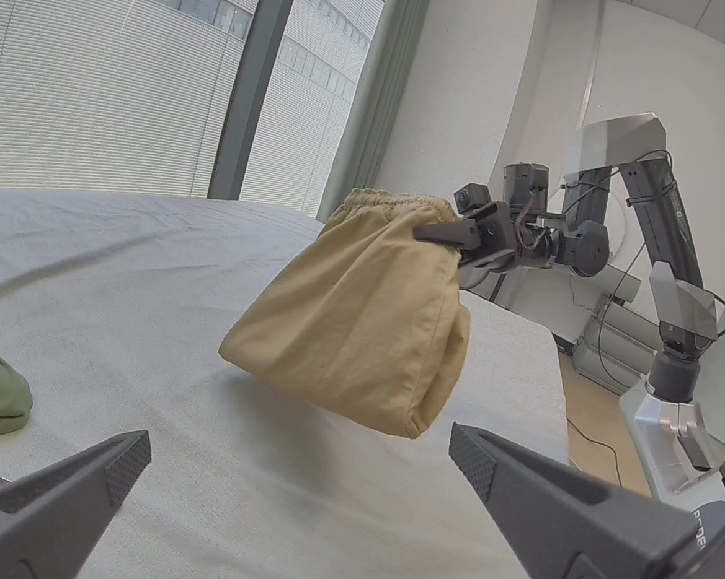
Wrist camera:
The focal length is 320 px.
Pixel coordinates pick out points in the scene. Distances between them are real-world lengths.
point-to-point distance pixel (17,129)–pixel (191,561): 51.5 inches
pixel (191,561) compared to pixel (17,129), nearer: Pixel (191,561)
distance camera to pixel (36,94): 23.4 inches
nearer to lens (pixel (315,215) / pixel (365,373)): Pixel (365,373)
distance camera to pixel (370,145): 79.5 inches
